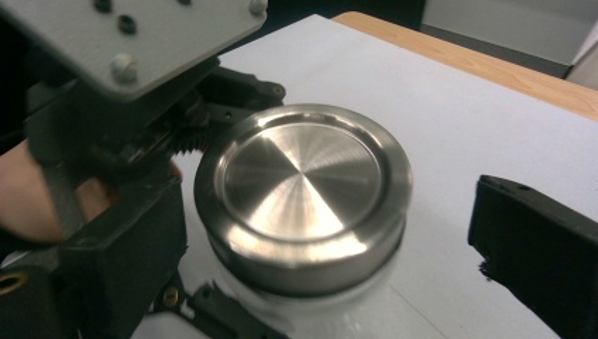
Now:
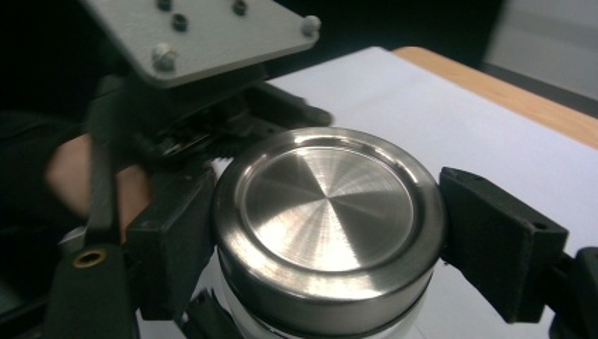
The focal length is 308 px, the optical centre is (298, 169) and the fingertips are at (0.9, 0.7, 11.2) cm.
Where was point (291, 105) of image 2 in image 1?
[244, 84]
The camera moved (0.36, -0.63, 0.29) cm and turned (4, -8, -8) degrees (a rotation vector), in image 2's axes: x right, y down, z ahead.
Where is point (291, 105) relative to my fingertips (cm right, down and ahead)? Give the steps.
Match in image 1: (244, 84)
Lens distortion: small
With the camera's turn undone = (244, 84) rotated by (-4, 8, 8) degrees = (298, 104)
Disparity in x = 298 - 291 = 7 px, too small to triangulate
Depth ~ 16.4 cm
Right of the camera = (x - centre x) * depth / focal length = (291 - 298) * 16.4 / 308 = -0.4 cm
Down from the camera = (y - centre y) * depth / focal length = (105 - 169) * 16.4 / 308 = -3.4 cm
From the fingertips = (right, down, depth) - fingertips = (-0.4, -3.4, 16.4) - (0.9, 0.7, 11.2) = (-1.3, -4.1, 5.2) cm
If I closed now, would that point be between the fingertips? no
